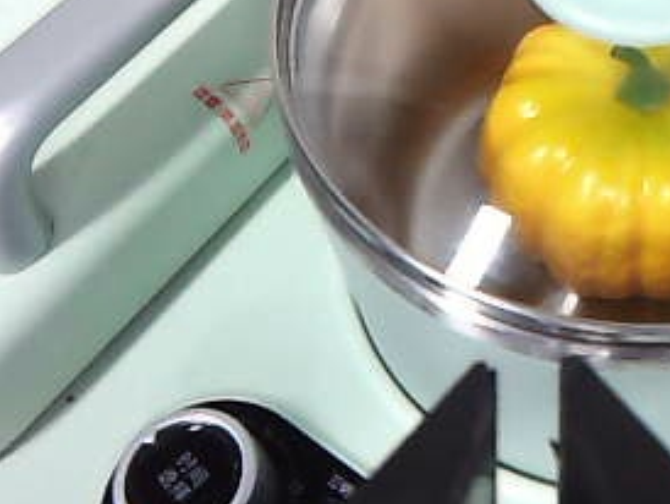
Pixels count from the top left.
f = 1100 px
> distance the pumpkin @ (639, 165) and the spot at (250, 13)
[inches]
About 4.7 in.
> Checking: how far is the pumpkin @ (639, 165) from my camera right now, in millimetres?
About 252 mm.
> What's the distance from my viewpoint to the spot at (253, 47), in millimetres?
About 309 mm.
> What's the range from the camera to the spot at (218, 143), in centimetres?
About 30.2 cm.
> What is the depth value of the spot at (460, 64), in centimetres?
About 29.1 cm.
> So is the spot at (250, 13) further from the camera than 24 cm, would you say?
Yes.
